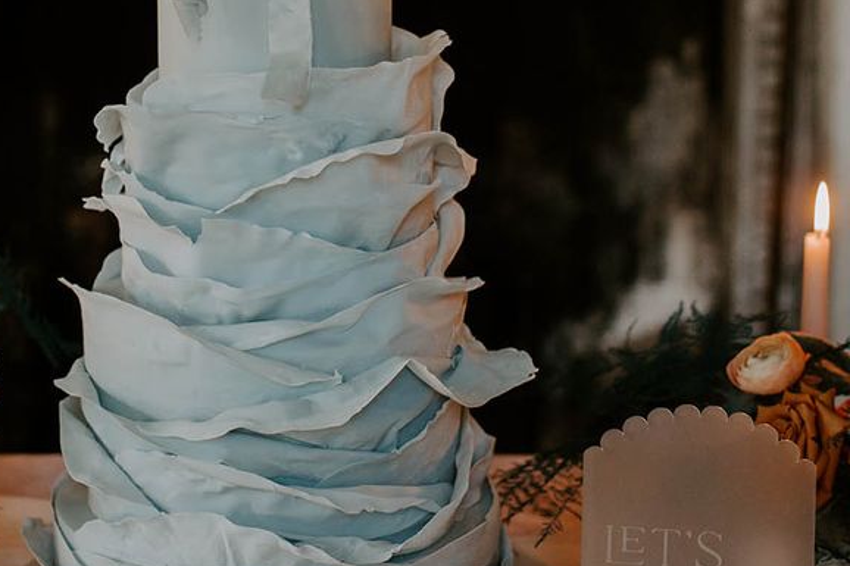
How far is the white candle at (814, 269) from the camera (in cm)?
130.3
